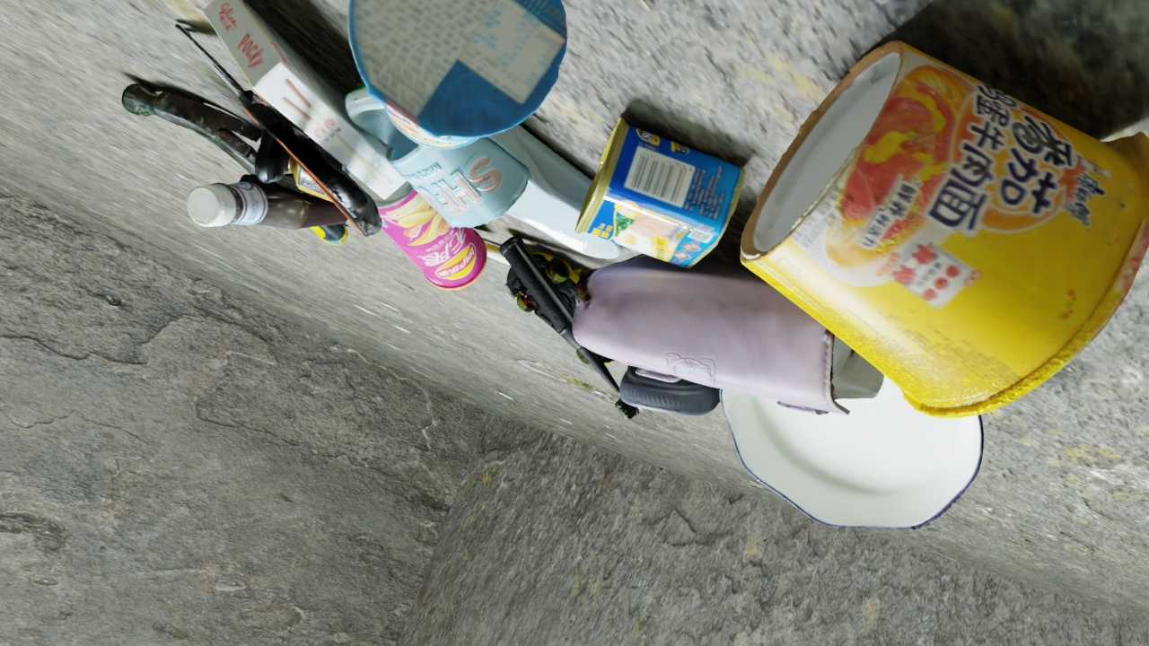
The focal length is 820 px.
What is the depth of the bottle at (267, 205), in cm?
79.1
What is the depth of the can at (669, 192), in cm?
52.9
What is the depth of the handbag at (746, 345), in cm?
59.9
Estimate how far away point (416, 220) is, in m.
0.717
